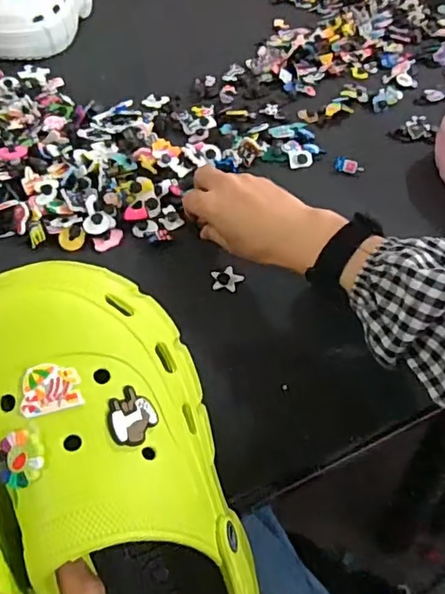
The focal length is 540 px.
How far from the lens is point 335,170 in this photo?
0.584 metres

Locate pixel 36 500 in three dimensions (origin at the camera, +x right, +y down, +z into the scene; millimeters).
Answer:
(-86, 93, 250)

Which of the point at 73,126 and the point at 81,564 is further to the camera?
the point at 73,126

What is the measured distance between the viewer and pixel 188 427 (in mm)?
295

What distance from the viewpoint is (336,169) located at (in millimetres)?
584

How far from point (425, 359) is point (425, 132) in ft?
1.269

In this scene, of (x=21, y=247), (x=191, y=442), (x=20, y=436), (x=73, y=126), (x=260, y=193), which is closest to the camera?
(x=20, y=436)

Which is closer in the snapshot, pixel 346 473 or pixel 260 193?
pixel 260 193

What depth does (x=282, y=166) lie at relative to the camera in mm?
594

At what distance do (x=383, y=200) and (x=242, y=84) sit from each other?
0.278m

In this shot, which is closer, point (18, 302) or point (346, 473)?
point (18, 302)

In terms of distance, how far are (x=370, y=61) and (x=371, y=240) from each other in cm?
49.0

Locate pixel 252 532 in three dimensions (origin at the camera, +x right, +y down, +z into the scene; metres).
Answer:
(0.035, 0.272, 0.630)

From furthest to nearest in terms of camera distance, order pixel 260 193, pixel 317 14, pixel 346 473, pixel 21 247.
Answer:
pixel 317 14, pixel 346 473, pixel 21 247, pixel 260 193

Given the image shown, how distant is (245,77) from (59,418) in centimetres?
59.7

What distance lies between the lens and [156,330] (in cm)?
30.3

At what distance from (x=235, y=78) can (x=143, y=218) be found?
315 millimetres

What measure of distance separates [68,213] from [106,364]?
0.280 m

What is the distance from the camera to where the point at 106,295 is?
294 millimetres

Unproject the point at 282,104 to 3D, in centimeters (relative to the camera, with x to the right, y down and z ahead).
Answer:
(7.6, -24.5, 67.6)

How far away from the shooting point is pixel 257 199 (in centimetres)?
42.4

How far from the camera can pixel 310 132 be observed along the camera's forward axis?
0.628 metres

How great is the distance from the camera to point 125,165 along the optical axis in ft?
1.800
